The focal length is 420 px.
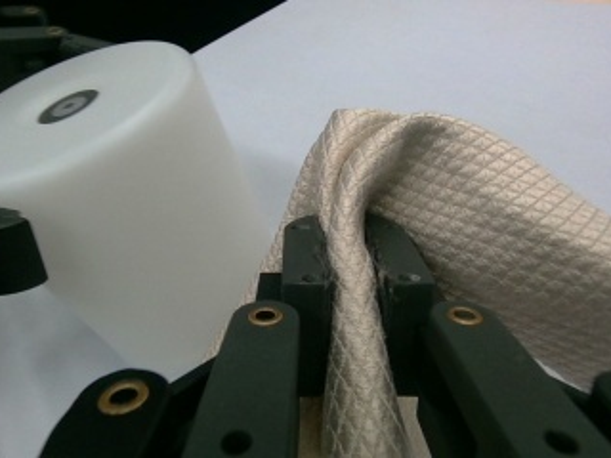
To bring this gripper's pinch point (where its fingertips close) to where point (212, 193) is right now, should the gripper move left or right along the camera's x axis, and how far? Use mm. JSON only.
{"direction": "left", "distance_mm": 40}

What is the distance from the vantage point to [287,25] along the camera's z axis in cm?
47.6

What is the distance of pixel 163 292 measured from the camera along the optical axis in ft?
0.473

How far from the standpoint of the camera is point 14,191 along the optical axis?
0.346ft

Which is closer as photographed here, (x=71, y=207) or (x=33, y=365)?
(x=71, y=207)

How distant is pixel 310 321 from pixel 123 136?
73 millimetres

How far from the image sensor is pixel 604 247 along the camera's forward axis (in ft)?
0.264

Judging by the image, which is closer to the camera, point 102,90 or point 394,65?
point 102,90

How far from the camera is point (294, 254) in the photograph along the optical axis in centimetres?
8.3

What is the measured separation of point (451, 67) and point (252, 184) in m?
0.184

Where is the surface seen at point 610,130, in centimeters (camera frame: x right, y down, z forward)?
(17.4, -5.6, 23.4)

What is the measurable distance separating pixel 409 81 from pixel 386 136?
25.9 cm

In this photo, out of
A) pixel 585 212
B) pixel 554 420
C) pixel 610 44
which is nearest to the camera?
pixel 554 420

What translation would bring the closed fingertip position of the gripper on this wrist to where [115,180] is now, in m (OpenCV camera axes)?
(-0.061, -0.020, 0.001)

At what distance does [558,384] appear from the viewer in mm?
59

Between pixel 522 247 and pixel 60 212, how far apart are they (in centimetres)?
11.4

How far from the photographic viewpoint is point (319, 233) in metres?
0.092

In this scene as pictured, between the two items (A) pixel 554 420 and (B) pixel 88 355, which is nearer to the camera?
(A) pixel 554 420

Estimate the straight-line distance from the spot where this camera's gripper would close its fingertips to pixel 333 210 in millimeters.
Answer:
22

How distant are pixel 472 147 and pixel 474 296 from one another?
0.034 m

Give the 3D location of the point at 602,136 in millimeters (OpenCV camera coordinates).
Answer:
(168, -52, 232)

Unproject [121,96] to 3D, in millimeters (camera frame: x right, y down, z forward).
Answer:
(-55, -39, 123)

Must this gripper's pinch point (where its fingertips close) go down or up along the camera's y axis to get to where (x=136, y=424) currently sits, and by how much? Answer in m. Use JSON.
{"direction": "down", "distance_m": 0.018}

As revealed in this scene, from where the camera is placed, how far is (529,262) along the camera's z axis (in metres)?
0.086

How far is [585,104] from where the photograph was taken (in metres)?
0.256

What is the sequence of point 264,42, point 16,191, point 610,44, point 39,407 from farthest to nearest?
point 264,42 > point 610,44 > point 39,407 > point 16,191

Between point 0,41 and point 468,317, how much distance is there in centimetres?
19.0
